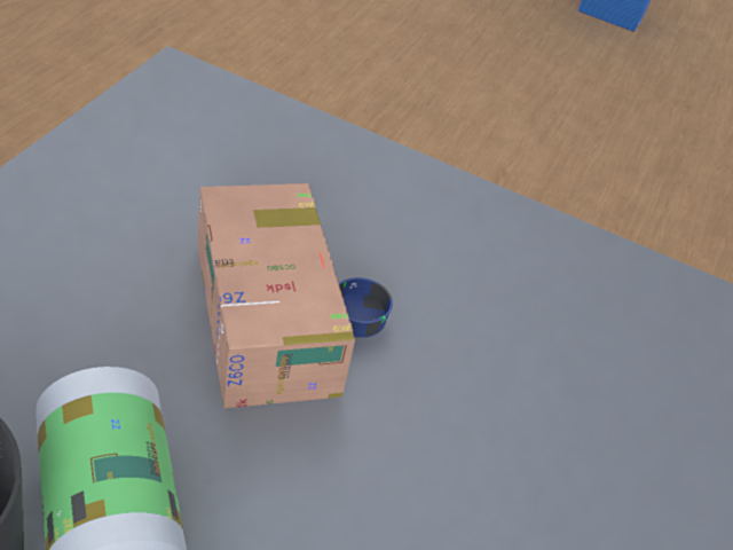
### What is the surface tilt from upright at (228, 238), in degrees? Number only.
90

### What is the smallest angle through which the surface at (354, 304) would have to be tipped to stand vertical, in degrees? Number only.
90

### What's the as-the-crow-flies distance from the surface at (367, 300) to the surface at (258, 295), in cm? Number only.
9.3

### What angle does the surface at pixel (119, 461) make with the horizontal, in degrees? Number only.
10

